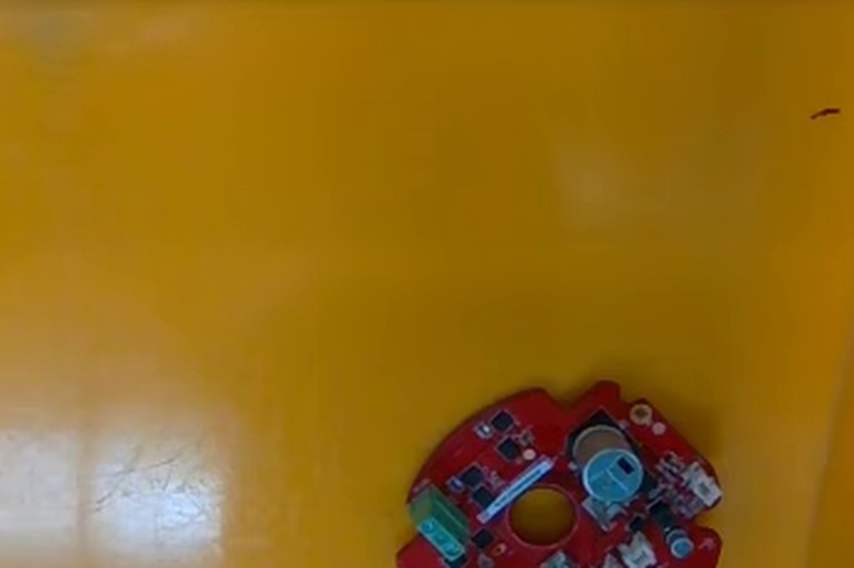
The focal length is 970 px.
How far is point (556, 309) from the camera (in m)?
0.271
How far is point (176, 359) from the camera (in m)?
0.272
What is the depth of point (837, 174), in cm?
26.1
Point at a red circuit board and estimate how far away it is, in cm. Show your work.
Pixel: (485, 470)
Edge pixels: (416, 479), (715, 531)
Size in the image = √((715 − 416)² + (531 − 479)²) = 303 px
Real size ≈ 8.8 cm
Distance = focal length × real size / size in the image = 970 × 8.8 / 303 = 28.2 cm
